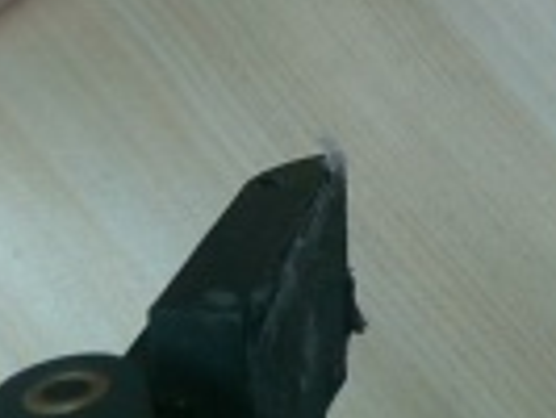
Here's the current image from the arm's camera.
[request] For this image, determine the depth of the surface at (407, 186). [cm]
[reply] roughly 19 cm
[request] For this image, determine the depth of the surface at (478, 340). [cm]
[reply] roughly 18 cm
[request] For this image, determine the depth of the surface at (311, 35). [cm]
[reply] roughly 19 cm
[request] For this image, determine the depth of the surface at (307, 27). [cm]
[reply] roughly 19 cm
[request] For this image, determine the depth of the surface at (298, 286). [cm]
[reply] roughly 8 cm
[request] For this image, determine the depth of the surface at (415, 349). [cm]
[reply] roughly 18 cm
